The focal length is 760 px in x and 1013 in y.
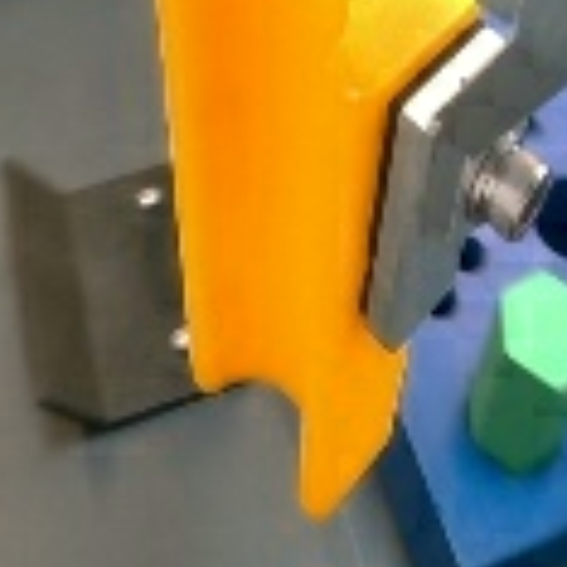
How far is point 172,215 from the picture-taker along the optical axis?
430mm

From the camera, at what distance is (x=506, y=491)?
0.314 meters

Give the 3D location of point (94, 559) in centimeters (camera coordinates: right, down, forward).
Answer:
(-8.7, 9.6, 34.2)

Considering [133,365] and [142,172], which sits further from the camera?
[142,172]

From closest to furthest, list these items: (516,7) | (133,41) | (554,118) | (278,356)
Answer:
1. (516,7)
2. (278,356)
3. (554,118)
4. (133,41)

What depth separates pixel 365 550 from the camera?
352mm

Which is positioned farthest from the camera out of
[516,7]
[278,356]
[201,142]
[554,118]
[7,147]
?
[7,147]

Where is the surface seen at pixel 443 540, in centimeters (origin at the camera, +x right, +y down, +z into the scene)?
(6.5, 7.8, 30.8)

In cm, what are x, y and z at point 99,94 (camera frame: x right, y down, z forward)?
(-11.8, -9.0, 48.4)

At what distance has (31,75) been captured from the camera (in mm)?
489

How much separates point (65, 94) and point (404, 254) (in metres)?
0.403

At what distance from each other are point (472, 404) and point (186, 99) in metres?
0.217

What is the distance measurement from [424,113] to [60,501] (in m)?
0.295

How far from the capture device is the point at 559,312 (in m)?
0.295

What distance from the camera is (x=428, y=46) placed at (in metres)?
0.113

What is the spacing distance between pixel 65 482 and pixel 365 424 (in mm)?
230

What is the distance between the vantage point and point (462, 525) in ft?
1.006

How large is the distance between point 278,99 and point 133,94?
0.360 meters

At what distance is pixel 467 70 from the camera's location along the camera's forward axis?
0.104 metres

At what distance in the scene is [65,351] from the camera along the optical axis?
1.203 ft

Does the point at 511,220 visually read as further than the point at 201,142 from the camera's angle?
No

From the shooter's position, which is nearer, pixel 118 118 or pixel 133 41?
pixel 118 118

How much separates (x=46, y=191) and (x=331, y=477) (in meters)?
0.294
